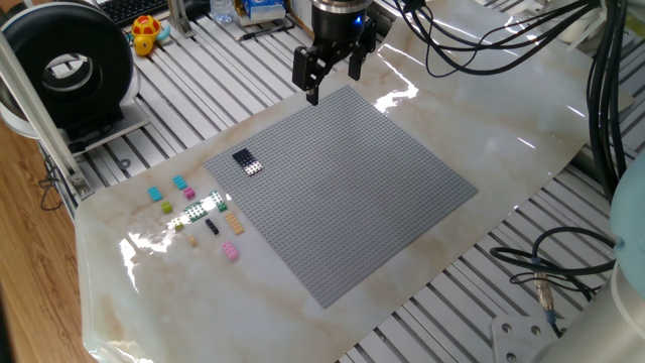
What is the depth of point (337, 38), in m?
0.63
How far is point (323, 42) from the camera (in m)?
0.64
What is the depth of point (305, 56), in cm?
63.3
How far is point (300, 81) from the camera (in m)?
0.67
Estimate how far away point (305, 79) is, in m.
0.66
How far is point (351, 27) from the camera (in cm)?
61.9
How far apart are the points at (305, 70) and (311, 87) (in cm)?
4.6
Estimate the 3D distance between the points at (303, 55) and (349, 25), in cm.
7.2
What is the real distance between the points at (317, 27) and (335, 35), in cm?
2.6
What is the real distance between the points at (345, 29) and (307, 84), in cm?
9.5
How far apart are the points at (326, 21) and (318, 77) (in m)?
0.09
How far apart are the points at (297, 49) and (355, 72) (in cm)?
14.0
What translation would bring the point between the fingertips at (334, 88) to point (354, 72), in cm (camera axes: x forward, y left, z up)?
0.8, -3.3, 2.8
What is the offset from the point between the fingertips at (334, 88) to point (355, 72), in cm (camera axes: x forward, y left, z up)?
0.6, -3.4, 2.7
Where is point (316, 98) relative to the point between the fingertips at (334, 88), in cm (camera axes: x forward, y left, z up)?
-3.4, 2.7, -2.2
